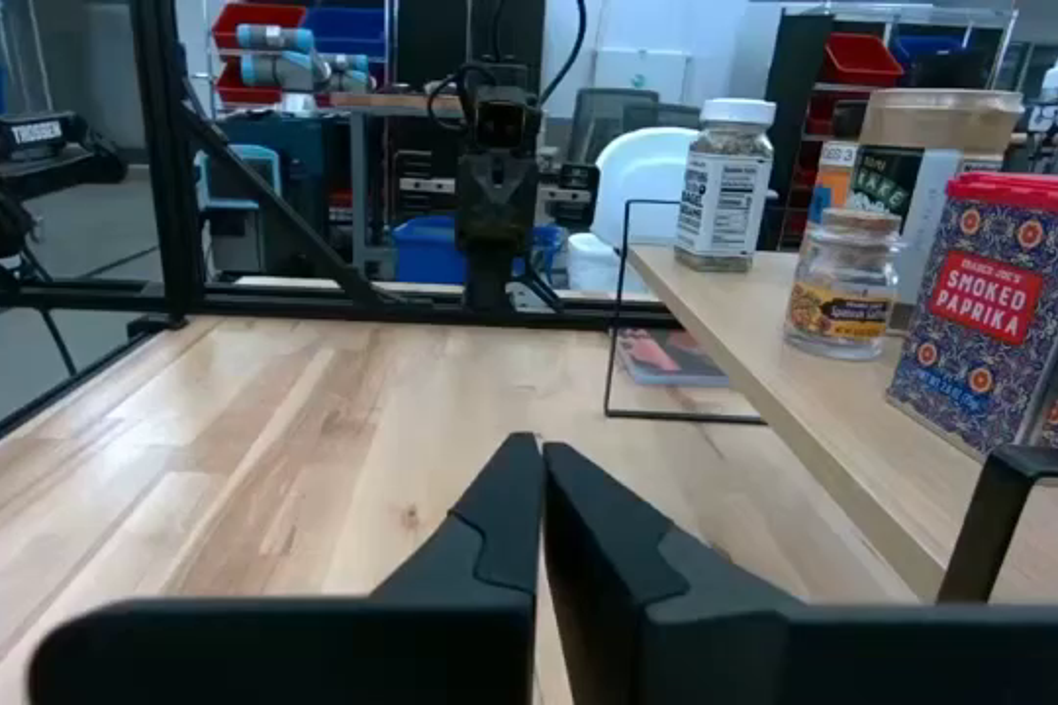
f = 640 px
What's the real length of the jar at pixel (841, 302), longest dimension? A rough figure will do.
I'd say 0.06 meters.

